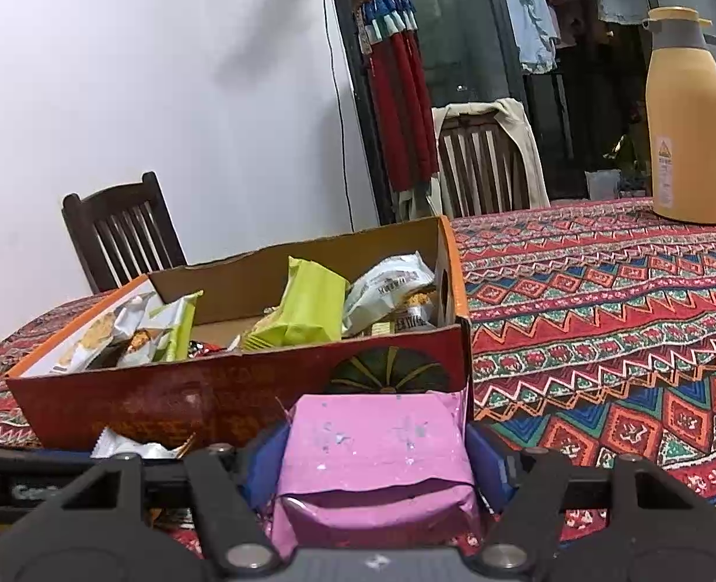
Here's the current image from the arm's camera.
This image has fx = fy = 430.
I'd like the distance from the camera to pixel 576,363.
Roughly 0.241 m.
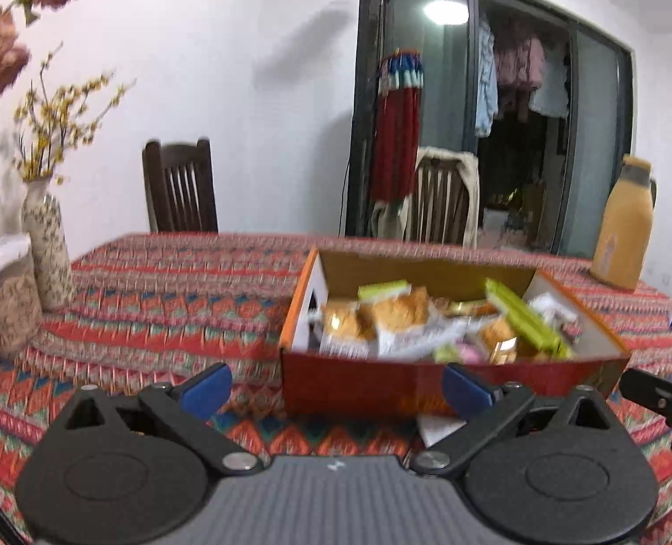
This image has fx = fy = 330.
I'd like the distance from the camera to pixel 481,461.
Roughly 0.054 m.
